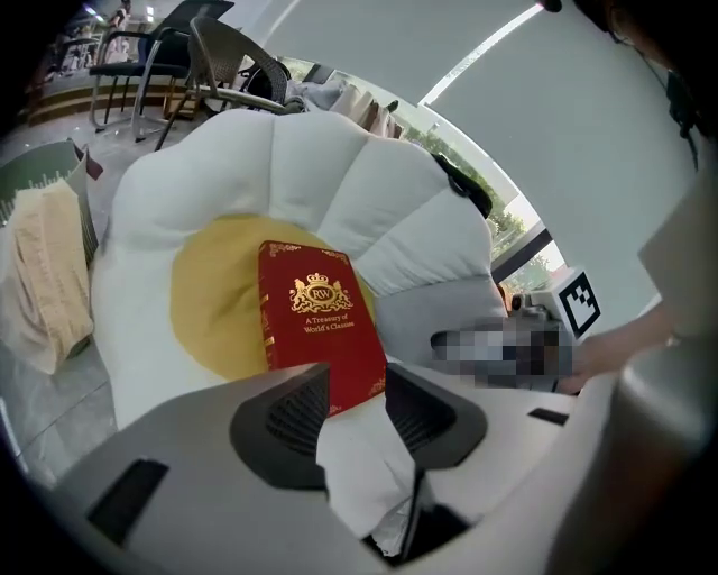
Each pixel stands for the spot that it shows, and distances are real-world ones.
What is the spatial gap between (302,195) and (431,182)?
323 mm

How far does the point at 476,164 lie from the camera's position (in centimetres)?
75.8

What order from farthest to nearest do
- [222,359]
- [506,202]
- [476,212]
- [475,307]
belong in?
[506,202], [476,212], [475,307], [222,359]

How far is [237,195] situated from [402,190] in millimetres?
370

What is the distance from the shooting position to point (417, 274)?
38.4 cm

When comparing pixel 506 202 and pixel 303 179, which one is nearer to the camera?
pixel 303 179

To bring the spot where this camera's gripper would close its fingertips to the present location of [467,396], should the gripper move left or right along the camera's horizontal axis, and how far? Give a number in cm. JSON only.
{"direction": "right", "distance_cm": 3.3}

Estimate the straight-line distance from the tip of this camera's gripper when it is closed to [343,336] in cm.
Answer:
14.2

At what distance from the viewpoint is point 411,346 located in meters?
0.338

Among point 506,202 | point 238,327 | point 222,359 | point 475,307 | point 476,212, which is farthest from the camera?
point 506,202

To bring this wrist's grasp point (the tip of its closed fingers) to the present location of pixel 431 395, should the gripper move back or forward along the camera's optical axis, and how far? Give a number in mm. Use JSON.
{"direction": "back", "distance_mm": 52}

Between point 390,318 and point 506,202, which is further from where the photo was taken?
point 506,202

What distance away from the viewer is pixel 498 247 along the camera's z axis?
825 millimetres

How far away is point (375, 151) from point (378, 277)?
33.5 cm

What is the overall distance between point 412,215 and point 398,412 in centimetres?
40.1

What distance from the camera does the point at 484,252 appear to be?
363 mm

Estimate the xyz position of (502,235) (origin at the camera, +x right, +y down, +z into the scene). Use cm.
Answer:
(89.2, -30.5, 85.7)

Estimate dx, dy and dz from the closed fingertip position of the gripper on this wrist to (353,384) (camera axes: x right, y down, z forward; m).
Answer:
(-0.016, 0.085, 0.101)

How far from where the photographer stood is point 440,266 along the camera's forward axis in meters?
0.368

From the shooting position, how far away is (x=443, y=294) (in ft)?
1.185

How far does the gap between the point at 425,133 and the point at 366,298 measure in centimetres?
116.5

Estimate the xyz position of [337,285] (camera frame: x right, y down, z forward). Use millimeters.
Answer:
(-40, 3, 295)

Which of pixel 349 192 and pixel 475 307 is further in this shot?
pixel 349 192

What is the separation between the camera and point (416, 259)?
38.2 centimetres

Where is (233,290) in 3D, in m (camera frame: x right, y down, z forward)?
(-0.194, 0.010, 0.226)

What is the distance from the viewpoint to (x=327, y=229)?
16.68 inches

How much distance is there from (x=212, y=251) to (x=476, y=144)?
38.85 inches
